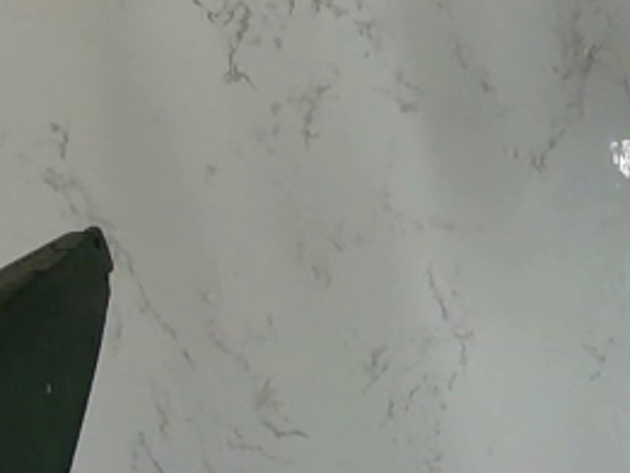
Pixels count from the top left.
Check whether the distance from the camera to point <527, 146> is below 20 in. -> yes
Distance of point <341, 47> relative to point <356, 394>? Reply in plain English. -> The estimated distance from point <341, 47> to point <356, 394> is 4.0 in.
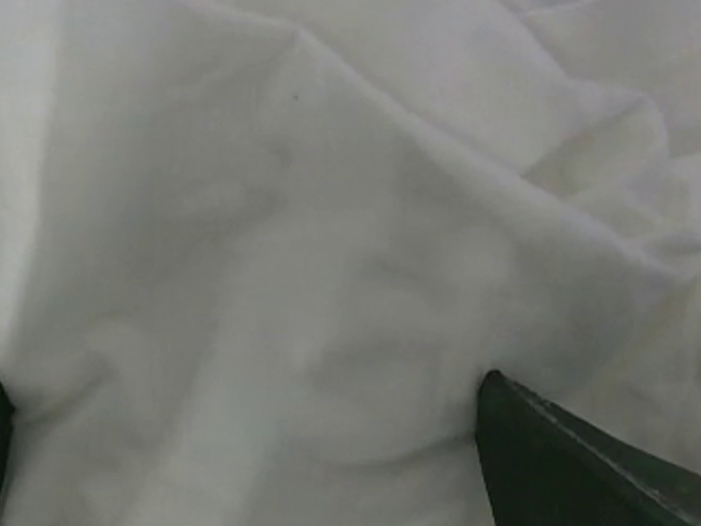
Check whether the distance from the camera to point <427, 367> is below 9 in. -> yes
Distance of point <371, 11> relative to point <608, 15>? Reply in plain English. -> The estimated distance from point <371, 11> to point <608, 15> is 1.6 in.
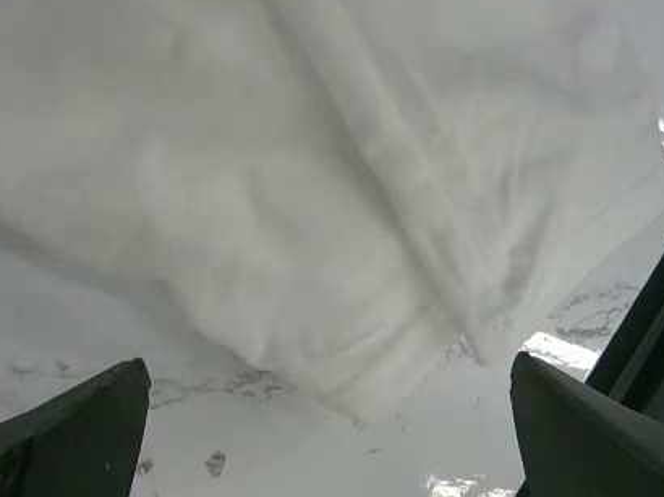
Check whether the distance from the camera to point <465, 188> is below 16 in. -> yes
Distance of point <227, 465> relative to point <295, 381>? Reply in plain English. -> The estimated distance from point <227, 465> to point <295, 381> is 2.0 in.
